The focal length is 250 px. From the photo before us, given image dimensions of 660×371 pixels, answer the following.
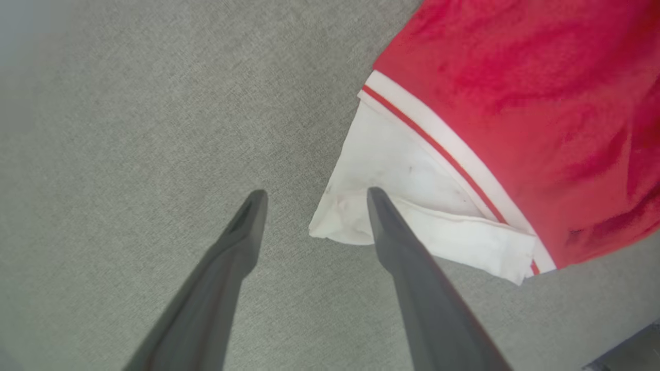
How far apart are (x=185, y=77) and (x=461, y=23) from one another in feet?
0.576

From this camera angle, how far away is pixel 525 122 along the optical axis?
14.3cm

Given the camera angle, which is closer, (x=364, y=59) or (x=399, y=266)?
(x=399, y=266)

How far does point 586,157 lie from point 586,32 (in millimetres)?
71

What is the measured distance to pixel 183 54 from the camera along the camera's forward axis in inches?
6.56

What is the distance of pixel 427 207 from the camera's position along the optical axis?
0.508 feet

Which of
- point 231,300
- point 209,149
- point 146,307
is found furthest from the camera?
point 146,307

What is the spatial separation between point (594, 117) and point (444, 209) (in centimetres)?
9.7

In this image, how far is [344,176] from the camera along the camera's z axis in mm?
161

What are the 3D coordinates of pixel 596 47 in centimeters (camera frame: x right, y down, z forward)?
(15.1, -7.4, 13.2)

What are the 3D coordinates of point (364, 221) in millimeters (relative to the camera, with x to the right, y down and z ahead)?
(23, 28, 160)

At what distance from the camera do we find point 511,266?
0.146 metres

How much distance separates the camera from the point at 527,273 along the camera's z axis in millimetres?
149

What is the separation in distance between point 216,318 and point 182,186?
5.47 inches

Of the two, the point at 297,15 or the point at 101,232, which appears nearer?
the point at 297,15

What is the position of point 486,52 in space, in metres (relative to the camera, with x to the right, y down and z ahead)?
(0.090, -0.071, 0.140)

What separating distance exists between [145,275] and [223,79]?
15.8 cm

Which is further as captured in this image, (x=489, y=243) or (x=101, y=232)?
(x=101, y=232)

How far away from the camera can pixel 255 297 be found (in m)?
0.179

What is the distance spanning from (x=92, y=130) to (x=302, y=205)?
0.170m

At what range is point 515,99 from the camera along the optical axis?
143mm

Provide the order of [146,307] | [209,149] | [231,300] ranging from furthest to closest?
[146,307]
[209,149]
[231,300]

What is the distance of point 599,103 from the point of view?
0.437ft
